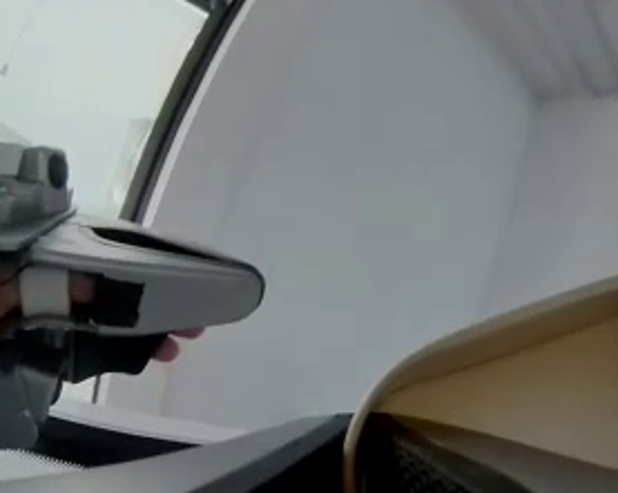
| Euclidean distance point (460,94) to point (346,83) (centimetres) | 37.8 |
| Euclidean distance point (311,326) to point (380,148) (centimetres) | 43.2 |
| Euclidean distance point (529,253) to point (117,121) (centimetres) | 121.7 |
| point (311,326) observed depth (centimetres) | 73.3 |
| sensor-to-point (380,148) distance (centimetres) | 74.0 |
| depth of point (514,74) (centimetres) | 92.1 |
